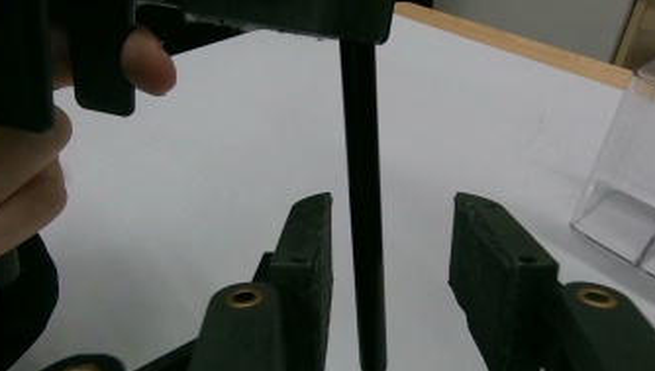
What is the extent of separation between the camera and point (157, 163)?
1.098 ft

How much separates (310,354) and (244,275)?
17.8cm

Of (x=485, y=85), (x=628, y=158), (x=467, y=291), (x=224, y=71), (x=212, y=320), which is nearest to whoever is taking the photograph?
(x=212, y=320)

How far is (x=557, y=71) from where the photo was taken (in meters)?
0.409

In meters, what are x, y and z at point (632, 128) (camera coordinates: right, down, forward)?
(0.147, -0.028, 0.196)

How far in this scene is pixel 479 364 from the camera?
0.629ft

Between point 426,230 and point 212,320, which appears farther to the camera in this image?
point 426,230

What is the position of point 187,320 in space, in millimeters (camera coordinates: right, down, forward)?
(-72, 70, 224)

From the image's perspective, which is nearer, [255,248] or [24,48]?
[24,48]

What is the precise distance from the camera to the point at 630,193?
21.1 cm

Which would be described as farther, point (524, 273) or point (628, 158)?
point (628, 158)

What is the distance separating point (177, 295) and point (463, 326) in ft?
0.505

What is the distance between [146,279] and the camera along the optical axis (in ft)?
0.812

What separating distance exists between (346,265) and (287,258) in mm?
175

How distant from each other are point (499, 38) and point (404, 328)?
445 millimetres

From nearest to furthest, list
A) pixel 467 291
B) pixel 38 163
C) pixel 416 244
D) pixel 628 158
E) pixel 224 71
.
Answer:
1. pixel 467 291
2. pixel 38 163
3. pixel 628 158
4. pixel 416 244
5. pixel 224 71

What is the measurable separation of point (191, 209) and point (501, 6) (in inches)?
59.50

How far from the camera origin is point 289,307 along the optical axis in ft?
0.236

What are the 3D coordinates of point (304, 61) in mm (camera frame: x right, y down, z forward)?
(-23, -131, 461)

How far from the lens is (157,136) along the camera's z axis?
14.33 inches

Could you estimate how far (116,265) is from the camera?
25.7cm

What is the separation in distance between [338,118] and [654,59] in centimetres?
22.7

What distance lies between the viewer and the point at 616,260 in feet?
0.755
